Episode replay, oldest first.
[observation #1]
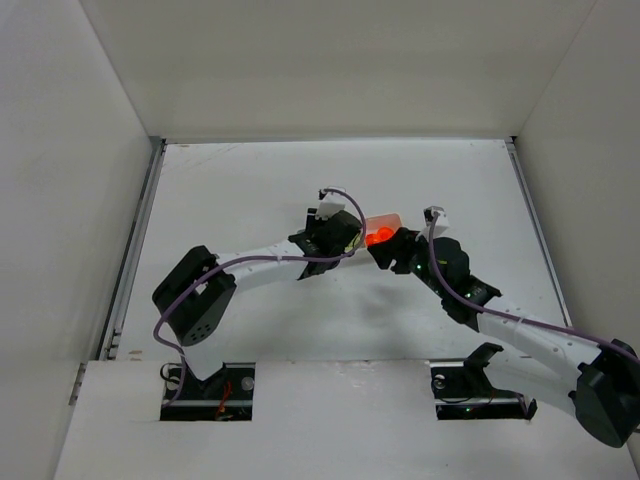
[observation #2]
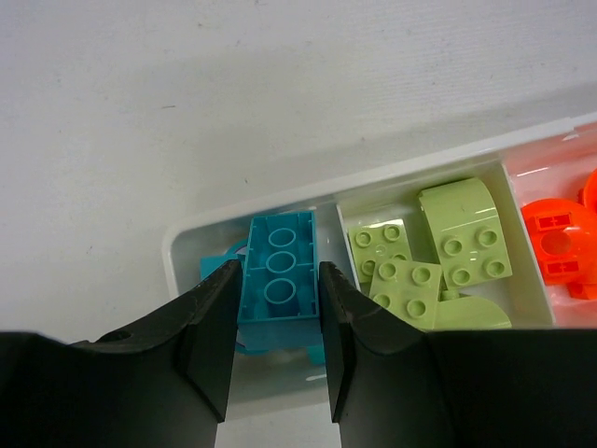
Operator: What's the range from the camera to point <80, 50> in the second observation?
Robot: approximately 27.8 centimetres
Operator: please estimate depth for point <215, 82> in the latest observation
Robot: approximately 25.8 centimetres
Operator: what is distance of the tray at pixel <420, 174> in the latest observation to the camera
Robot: approximately 17.8 centimetres
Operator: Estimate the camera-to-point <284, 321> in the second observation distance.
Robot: approximately 13.2 centimetres
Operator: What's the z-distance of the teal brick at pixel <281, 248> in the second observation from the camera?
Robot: approximately 16.1 centimetres
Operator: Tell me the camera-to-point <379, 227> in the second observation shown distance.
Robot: approximately 20.4 centimetres
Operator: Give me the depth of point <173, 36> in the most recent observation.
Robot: approximately 26.8 centimetres
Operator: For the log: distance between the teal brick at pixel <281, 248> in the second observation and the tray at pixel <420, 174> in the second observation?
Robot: approximately 7.8 centimetres
